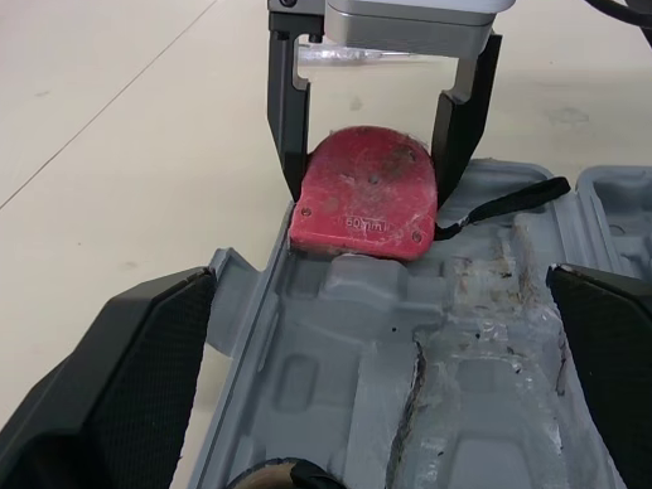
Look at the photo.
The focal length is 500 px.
In this image, the depth of point (310, 373) is roughly 17.9 centimetres.
From point (310, 373) to the red tape measure at (365, 201) it is 7.2 centimetres.
From the camera's viewpoint, the farther of the red tape measure at (365, 201) and point (414, 464) is the red tape measure at (365, 201).
